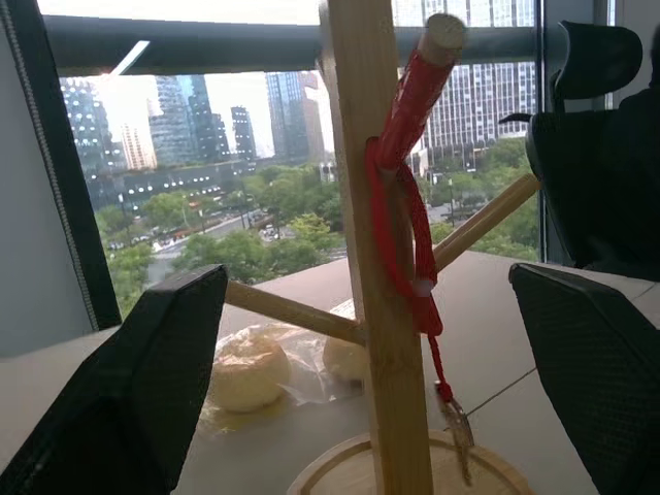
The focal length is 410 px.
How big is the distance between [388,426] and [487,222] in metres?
0.098

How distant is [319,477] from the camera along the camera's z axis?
24.1 centimetres

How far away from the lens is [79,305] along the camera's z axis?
2.244 feet

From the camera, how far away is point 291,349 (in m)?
0.425

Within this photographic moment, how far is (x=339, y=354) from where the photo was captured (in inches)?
15.04

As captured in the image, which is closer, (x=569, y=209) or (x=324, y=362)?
(x=324, y=362)

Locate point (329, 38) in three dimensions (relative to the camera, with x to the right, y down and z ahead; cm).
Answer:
(0.0, -7.3, 14.0)

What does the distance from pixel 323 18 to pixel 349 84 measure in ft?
0.093

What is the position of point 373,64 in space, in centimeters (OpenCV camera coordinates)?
(1.5, -6.4, 14.1)

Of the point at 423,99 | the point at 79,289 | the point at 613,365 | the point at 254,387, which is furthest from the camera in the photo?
the point at 79,289

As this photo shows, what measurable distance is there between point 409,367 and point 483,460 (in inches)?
4.46

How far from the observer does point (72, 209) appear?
67.7cm

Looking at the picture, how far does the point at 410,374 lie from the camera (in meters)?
0.161

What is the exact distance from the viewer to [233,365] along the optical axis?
1.173 feet

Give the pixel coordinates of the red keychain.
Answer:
(403, 222)

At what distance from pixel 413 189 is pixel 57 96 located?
0.729 metres

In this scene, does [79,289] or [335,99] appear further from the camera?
[79,289]

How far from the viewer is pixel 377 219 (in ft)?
0.459

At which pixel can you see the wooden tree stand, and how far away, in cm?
(385, 310), 15.1 cm
